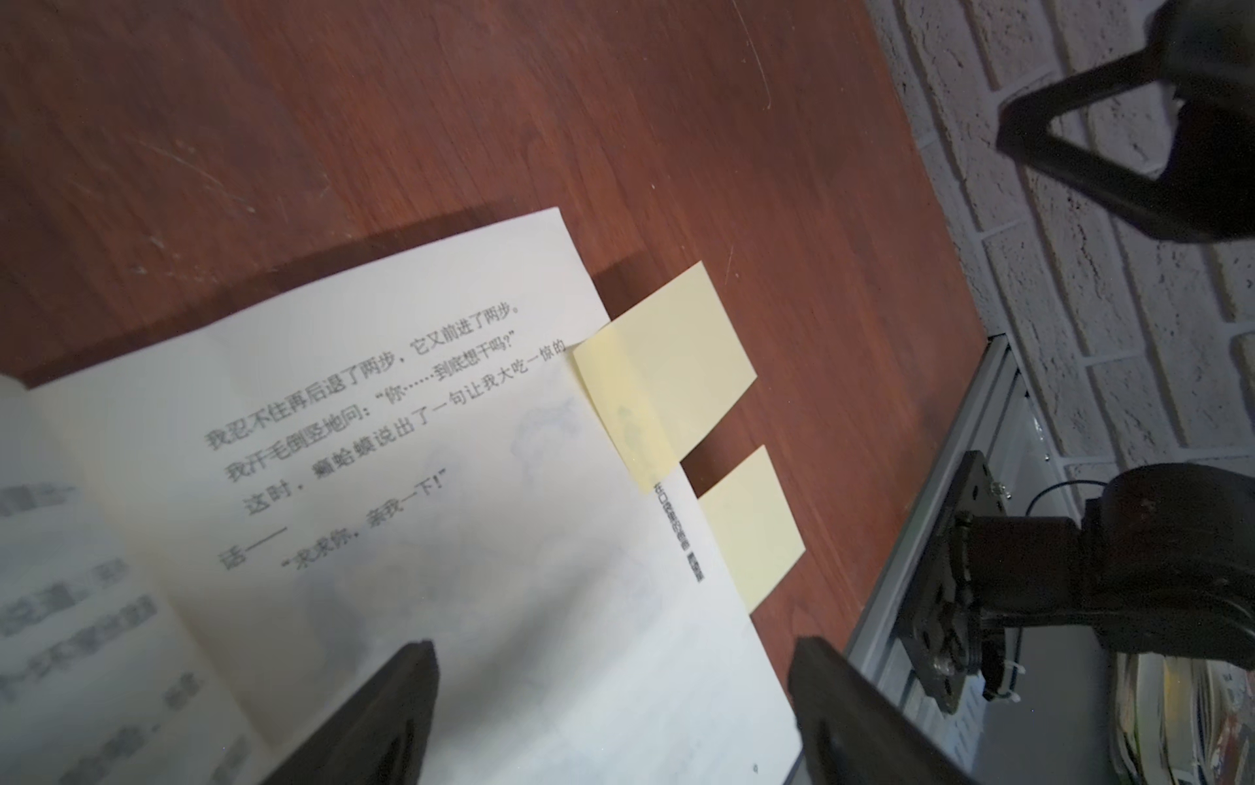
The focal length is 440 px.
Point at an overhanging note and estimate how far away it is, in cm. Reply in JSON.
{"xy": [664, 366], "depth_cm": 16.7}
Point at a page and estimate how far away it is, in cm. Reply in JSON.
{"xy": [355, 464], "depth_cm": 11.8}
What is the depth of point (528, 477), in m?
0.141
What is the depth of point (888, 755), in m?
0.063
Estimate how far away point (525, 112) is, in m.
0.175
